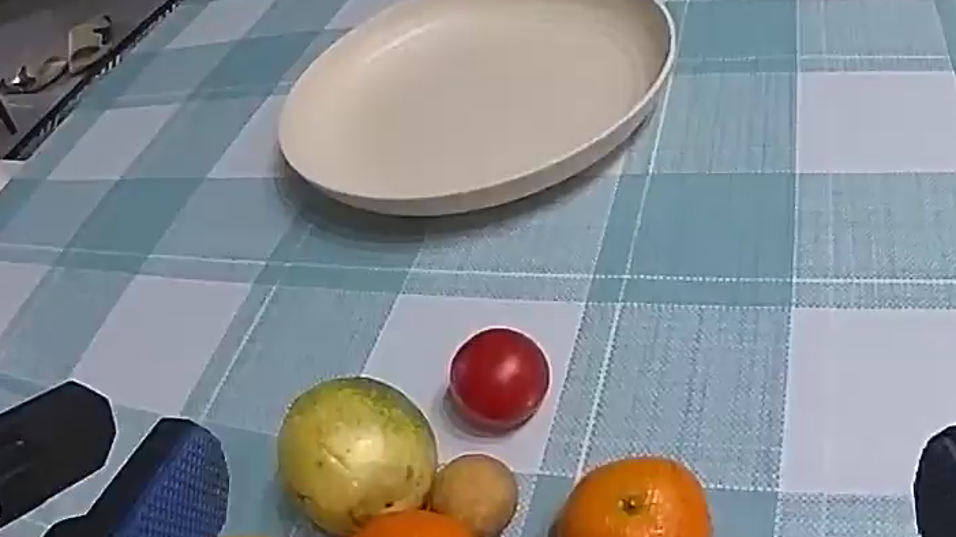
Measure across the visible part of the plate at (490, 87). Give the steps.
Real size ≈ 19.5 cm
Edges: (284, 156), (673, 31)
Size in the image = √((673 - 284)² + (156 - 31)²) = 409 px
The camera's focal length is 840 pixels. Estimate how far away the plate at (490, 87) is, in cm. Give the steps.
Depth = focal length · real size / size in the image = 840 · 19.5 / 409 = 40.0 cm
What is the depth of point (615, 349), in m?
0.28
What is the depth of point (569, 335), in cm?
29.4
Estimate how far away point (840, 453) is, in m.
0.24
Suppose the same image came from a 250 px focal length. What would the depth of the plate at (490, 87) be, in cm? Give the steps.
Depth = focal length · real size / size in the image = 250 · 19.5 / 409 = 11.9 cm
